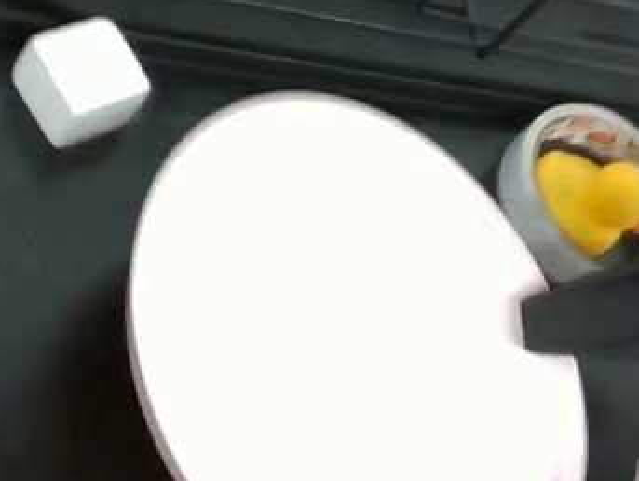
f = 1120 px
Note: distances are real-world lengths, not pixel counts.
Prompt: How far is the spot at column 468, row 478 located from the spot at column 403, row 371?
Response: The distance is about 4.3 cm.

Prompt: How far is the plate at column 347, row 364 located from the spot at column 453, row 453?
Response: The distance is about 4.8 cm.

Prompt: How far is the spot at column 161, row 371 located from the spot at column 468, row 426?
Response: The distance is about 12.5 cm.

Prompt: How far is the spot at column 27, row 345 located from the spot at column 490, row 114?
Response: The distance is about 25.5 cm.

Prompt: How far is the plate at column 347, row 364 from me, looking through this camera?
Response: Somewhere near 39.5 cm.

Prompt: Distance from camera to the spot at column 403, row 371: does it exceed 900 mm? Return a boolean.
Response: false

